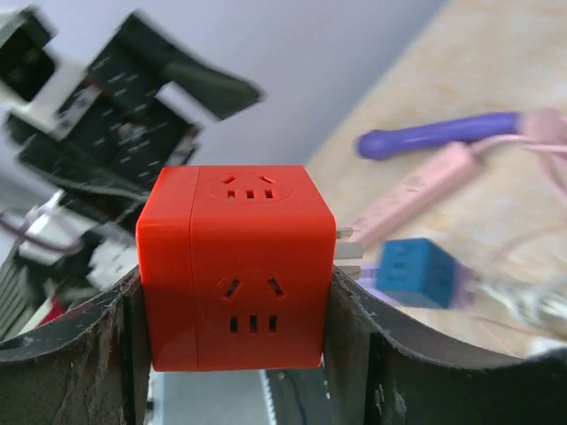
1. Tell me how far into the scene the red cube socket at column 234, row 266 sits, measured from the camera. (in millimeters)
Looks like 111 mm.
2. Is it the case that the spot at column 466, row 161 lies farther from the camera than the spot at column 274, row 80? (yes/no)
No.
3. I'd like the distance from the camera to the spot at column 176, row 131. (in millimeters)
It's roughly 298 mm from the lens.
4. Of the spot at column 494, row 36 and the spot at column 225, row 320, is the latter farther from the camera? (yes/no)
No.
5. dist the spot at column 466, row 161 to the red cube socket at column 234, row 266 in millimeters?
Roughly 449 mm in a straight line.
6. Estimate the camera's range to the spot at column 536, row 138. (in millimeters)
Around 415 mm.
